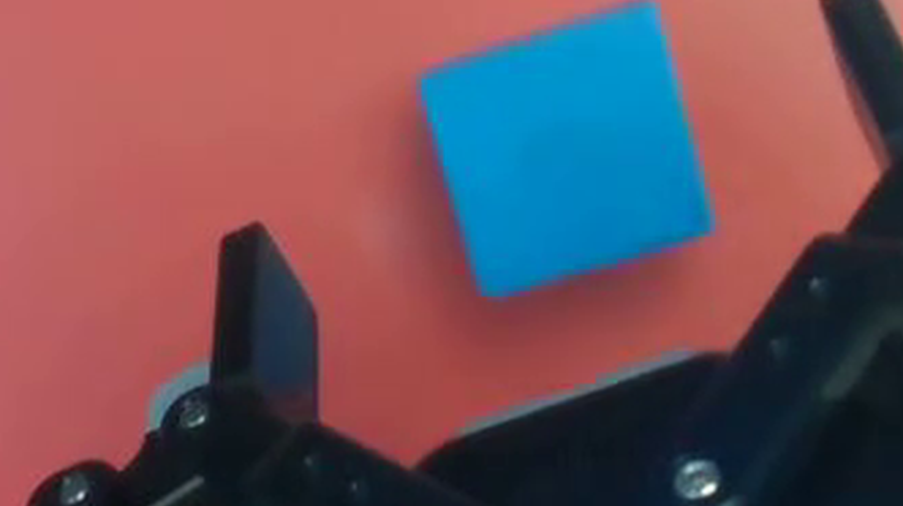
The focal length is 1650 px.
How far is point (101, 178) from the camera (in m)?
0.404
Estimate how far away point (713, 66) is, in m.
0.374
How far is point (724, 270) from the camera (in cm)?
38.6
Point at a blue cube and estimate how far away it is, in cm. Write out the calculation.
Pixel: (564, 142)
Opposite edges: (446, 186), (684, 115)
Span in the image = √((684 - 446)² + (186 - 115)²) = 248 px
Physical span ≈ 5.1 cm
Distance = focal length × physical span / span in the image = 1650 × 5.1 / 248 = 33.9 cm
